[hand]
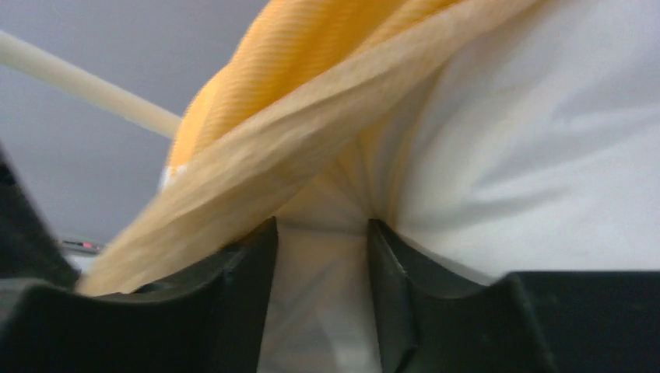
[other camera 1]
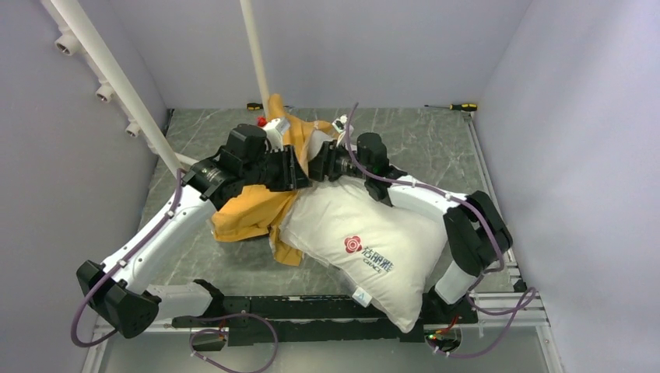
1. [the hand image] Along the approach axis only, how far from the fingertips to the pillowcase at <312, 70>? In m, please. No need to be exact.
0.02
